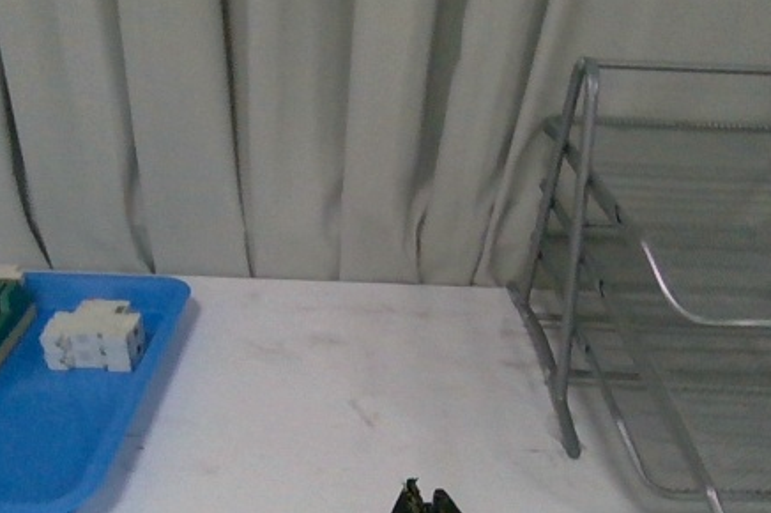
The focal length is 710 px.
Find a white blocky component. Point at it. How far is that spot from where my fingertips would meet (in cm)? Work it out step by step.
Where the fingertips would meet: pixel (411, 488), depth ≈ 10.2 cm
White blocky component: pixel (99, 333), depth ≈ 61.1 cm
Forward = object depth − fingertip depth = 61.1 − 10.2 = 50.9 cm
Right of the fingertips ≈ -22.5 cm
Down from the fingertips ≈ -2.7 cm
Straight-line distance = √(forward² + right² + down²) = √(50.9² + (-22.5)² + (-2.7)²) = 55.7 cm
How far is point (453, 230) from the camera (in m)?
0.70
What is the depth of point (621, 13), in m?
0.56
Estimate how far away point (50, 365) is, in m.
0.62
